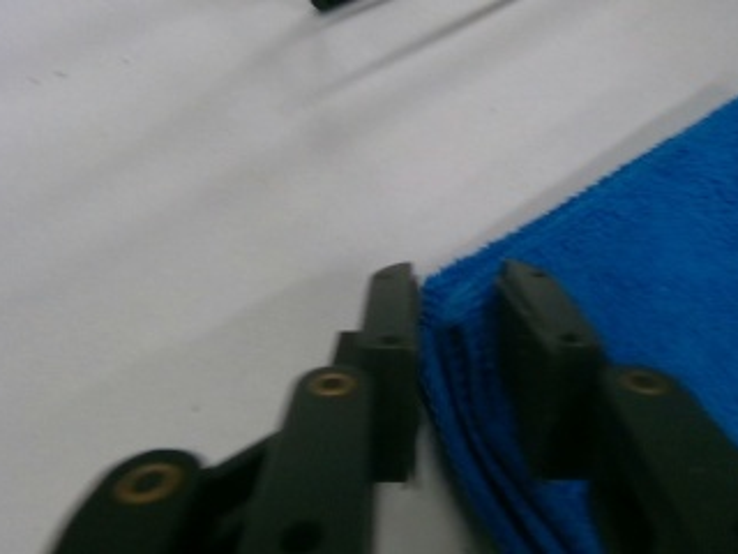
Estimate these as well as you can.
How far is the towel at (723, 266) from me, looking through this camera?
[a] 105mm
[b] 55mm
=> [a]
How much distance separates the camera from the point at (141, 178)?
[a] 124mm
[b] 563mm
[c] 264mm
=> [a]
Which object, the point at (98, 515) or the point at (204, 206), has more distance to the camera?
[a] the point at (204, 206)
[b] the point at (98, 515)
=> [a]
please estimate depth for the point at (211, 442)
[a] 103mm
[b] 340mm
[c] 187mm
[d] 56mm
=> [a]
Which one is more in the foreground, the point at (98, 171) or the point at (455, 428)?
[a] the point at (98, 171)
[b] the point at (455, 428)
=> [b]
Range to the point at (457, 315)?
[a] 91mm
[b] 26mm
[c] 48mm
=> [a]
